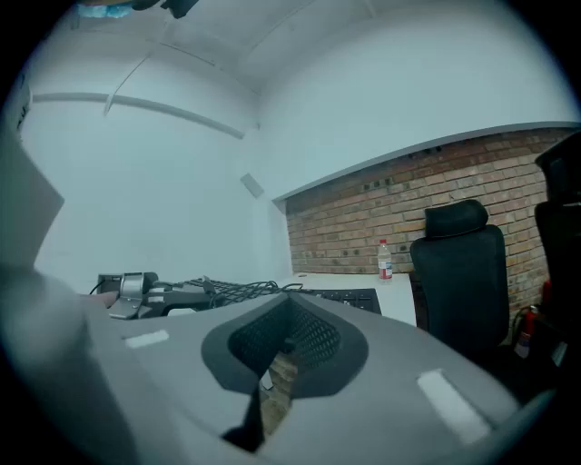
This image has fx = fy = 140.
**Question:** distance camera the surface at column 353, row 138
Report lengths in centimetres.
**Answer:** 75.0 centimetres.

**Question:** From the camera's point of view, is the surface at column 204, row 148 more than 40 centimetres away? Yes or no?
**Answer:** Yes.

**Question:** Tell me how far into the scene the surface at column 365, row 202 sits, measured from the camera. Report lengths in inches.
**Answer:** 34.3 inches.

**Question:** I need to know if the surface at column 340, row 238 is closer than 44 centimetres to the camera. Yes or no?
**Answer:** No.

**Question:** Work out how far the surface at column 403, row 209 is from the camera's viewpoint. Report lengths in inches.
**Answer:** 27.8 inches.

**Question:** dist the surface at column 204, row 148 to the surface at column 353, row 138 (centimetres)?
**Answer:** 120.5 centimetres.

